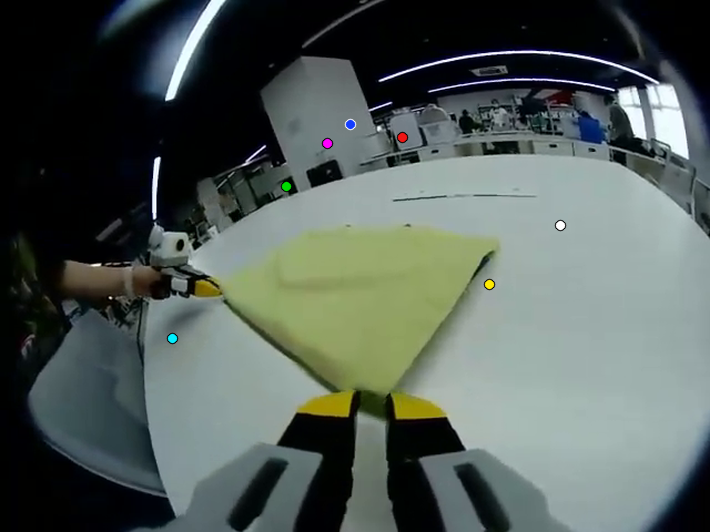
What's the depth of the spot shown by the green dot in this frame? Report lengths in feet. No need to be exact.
11 feet or so.
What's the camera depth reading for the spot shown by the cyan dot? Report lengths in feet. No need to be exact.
About 1 foot from the camera.
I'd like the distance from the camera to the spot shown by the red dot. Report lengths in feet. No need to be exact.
Roughly 7 feet from the viewpoint.
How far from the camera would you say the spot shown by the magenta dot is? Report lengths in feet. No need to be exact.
Looks like 8 feet.
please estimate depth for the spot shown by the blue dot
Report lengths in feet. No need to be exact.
The camera is 8 feet from the spot shown by the blue dot.
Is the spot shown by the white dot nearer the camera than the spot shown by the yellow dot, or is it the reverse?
Pretty sure it's the spot shown by the yellow dot.
